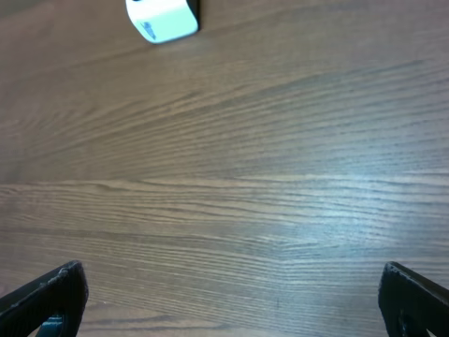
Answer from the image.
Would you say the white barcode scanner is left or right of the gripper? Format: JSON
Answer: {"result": "left"}
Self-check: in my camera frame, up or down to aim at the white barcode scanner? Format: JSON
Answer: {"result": "up"}
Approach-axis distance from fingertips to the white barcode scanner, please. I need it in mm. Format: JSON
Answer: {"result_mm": 396}
